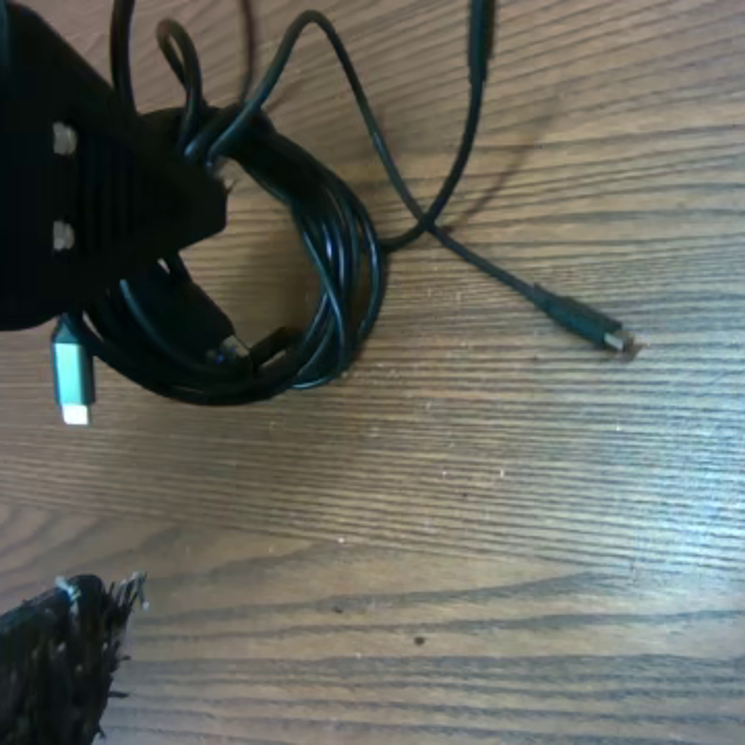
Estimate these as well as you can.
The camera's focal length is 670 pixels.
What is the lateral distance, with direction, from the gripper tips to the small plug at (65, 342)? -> Left 0.119 m.
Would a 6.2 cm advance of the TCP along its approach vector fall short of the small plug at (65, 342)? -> Yes.
